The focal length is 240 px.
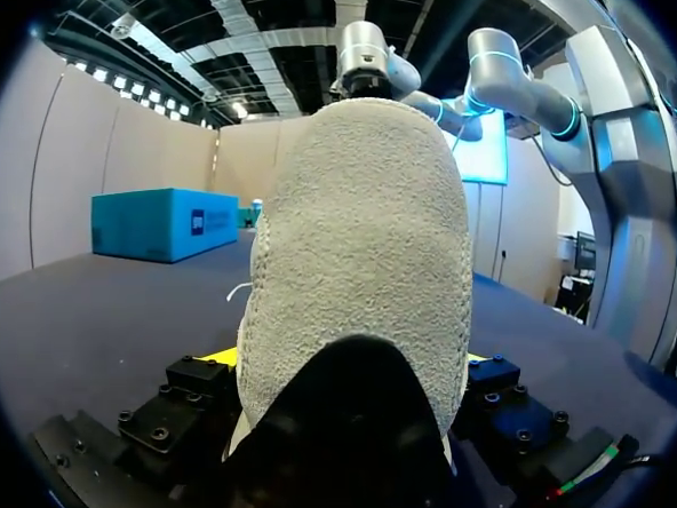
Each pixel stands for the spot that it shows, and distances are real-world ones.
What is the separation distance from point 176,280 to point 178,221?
6.20 inches

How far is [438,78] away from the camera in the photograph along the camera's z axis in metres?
3.168

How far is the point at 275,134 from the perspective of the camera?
2.329 m

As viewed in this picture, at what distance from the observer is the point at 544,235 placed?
6.387 ft

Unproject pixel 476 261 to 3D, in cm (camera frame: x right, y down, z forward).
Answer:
(139.2, 7.6, 216.7)

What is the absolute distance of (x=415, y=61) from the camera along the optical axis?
124.06 inches

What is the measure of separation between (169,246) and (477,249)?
2.465m

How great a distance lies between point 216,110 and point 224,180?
3.977 metres

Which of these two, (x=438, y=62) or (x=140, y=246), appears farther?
(x=438, y=62)

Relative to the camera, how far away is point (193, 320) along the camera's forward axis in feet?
0.628

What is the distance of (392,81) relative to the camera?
42.3 cm

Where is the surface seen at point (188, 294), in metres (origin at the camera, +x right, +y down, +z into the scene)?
(-0.182, 0.049, 0.249)

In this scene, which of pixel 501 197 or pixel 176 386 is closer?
pixel 176 386

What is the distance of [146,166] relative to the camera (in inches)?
65.26

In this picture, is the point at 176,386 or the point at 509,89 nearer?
the point at 176,386

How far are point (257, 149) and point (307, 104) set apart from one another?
3.647 metres

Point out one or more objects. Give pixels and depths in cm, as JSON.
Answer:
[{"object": "white shoe", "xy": [359, 260], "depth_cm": 5.5}]

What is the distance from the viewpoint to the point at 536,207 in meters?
1.935
